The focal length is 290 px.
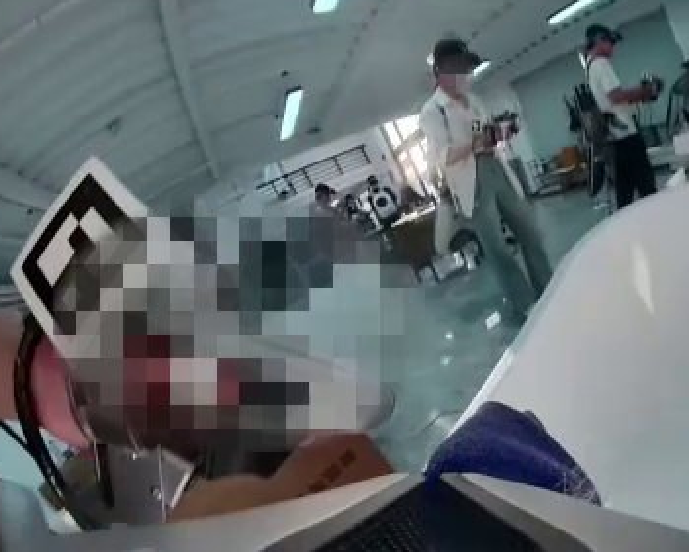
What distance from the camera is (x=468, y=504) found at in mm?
66

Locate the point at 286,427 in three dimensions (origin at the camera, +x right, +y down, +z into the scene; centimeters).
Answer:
(-2.8, 6.4, 12.0)

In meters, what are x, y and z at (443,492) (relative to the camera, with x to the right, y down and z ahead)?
(0.030, 0.074, 0.080)

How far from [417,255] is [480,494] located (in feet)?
11.432

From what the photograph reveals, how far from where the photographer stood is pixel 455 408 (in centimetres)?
123.0

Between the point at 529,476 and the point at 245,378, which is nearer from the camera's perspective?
the point at 529,476

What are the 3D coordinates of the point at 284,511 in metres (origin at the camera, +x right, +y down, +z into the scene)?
(-0.020, 0.061, 0.066)

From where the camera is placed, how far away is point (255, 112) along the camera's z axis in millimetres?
3800

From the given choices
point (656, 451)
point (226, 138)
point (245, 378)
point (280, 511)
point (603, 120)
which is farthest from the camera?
point (226, 138)

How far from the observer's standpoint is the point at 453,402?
127.1 cm

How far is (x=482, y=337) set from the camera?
1626mm

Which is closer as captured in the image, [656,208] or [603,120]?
[656,208]

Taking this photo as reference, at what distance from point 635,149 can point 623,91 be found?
1.454ft

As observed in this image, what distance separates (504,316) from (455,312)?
1.751ft

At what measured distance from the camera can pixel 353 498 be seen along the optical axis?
0.242 feet

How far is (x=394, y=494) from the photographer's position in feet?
0.251

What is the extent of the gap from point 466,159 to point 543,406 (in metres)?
1.404

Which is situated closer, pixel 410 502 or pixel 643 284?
pixel 410 502

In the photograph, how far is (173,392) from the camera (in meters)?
0.117

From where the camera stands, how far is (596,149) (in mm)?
1627

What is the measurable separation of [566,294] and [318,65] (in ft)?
12.849

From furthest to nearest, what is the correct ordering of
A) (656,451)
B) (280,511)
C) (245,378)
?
(656,451), (245,378), (280,511)

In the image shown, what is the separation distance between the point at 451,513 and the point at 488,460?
2.6 centimetres
